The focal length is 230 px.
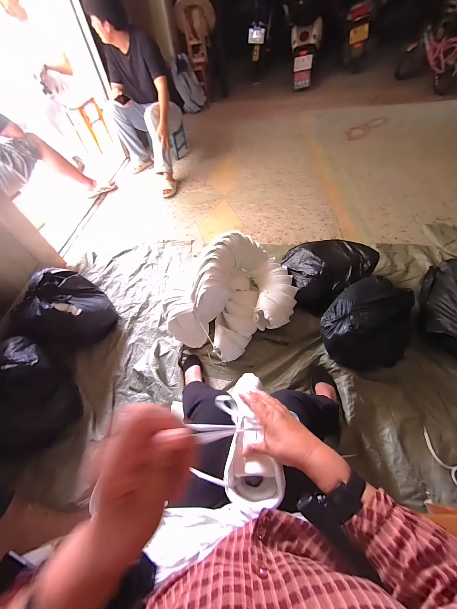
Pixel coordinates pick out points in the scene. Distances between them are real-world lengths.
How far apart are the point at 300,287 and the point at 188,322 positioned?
573 millimetres

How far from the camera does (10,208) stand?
1117mm

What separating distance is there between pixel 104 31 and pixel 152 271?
5.939 ft

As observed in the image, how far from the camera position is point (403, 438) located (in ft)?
2.707

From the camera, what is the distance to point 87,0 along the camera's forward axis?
1.541 m

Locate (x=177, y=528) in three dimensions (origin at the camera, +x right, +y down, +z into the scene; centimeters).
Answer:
(-8.5, 37.0, 38.1)

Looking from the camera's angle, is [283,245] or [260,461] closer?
[260,461]

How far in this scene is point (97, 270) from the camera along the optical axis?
1.442 metres

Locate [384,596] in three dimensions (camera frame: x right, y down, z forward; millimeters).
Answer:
(147, 275, 217)

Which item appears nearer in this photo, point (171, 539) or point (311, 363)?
point (171, 539)

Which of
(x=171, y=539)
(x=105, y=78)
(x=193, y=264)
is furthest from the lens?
(x=105, y=78)

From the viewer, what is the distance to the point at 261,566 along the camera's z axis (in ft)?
0.869

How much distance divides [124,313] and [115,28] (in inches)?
79.79

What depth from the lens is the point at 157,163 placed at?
1.935 meters

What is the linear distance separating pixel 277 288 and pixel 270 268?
128mm

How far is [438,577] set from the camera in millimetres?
251

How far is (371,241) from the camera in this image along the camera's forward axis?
59.57 inches

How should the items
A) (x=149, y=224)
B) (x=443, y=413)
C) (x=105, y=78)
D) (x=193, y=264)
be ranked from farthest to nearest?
(x=105, y=78) > (x=149, y=224) > (x=193, y=264) > (x=443, y=413)

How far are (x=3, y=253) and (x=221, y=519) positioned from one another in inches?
55.32

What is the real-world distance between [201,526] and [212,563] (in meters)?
0.123

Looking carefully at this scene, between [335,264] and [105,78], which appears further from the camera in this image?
[105,78]

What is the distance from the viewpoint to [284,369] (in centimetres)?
98.4

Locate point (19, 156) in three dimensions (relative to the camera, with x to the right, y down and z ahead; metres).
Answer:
(-1.365, -0.966, 1.503)
